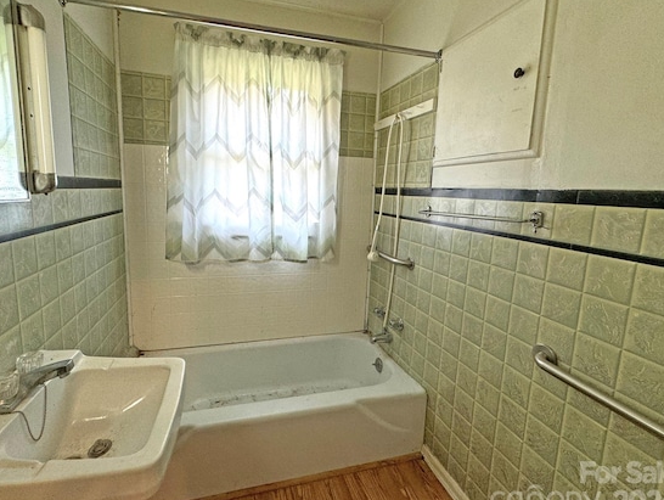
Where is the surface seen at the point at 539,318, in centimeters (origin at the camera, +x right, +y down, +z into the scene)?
(68, 22, 111)

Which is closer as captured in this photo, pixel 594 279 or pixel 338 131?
pixel 594 279

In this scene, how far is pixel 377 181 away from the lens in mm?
2174

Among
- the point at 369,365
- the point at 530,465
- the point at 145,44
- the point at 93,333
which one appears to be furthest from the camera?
the point at 369,365

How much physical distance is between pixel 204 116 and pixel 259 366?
5.11 ft

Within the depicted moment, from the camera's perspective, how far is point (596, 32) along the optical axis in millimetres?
921

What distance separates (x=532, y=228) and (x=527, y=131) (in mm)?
331

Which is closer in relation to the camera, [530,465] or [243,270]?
[530,465]

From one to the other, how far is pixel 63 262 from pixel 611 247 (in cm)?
173

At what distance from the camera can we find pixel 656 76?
31.5 inches

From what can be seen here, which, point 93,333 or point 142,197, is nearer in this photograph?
point 93,333

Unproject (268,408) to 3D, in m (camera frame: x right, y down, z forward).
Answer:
(-0.29, 0.72, 1.48)

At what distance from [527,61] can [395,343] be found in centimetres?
152

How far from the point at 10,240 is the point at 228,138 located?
1155 millimetres

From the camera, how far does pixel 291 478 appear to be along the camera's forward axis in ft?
5.07

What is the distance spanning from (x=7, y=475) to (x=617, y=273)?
147 cm

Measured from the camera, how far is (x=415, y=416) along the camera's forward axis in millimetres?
1709

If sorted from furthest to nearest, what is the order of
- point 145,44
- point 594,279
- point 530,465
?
point 145,44
point 530,465
point 594,279

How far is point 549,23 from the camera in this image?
3.45 feet

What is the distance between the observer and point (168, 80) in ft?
5.68

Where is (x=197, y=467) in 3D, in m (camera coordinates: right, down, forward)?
(-0.58, 0.94, 1.39)

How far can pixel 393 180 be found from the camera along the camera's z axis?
6.53ft

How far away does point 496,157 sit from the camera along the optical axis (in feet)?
4.09
